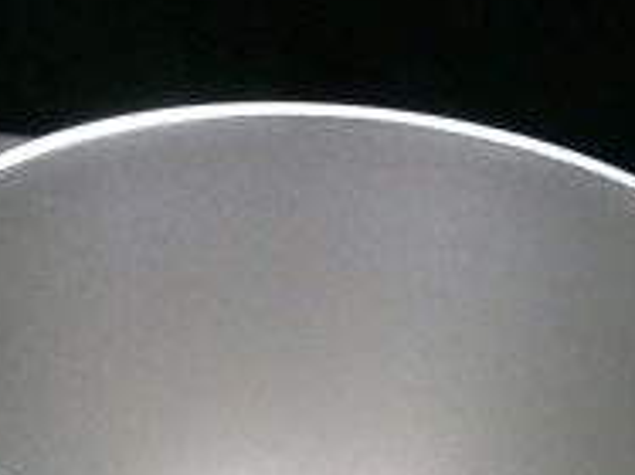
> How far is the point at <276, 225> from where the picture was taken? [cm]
The point at <276, 225> sits about 9.9 cm away.
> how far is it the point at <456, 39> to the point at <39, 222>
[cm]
They're about 87.1 cm apart.
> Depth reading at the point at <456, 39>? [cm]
It's 89.9 cm away.
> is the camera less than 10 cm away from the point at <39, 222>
yes
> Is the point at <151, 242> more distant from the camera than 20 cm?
no
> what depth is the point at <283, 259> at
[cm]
Roughly 10.0 cm.
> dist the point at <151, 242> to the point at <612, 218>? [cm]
Approximately 5.5 cm.
